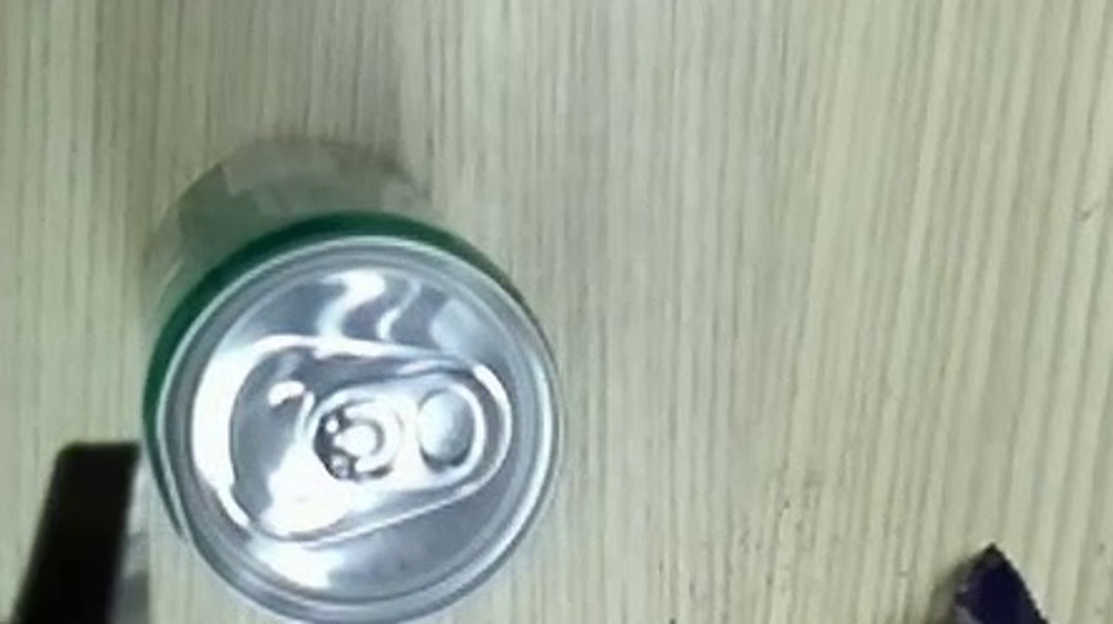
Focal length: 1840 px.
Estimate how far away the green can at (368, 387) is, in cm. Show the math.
Physical span: about 5.3 cm
Edge pixels: (146, 387), (555, 387)
Apparent span = 555 - 146 = 409 px
Depth = focal length * physical span / apparent span = 1840 * 5.3 / 409 = 23.8 cm
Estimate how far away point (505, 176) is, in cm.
33.7
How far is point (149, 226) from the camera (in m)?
0.335
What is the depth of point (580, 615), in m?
0.357
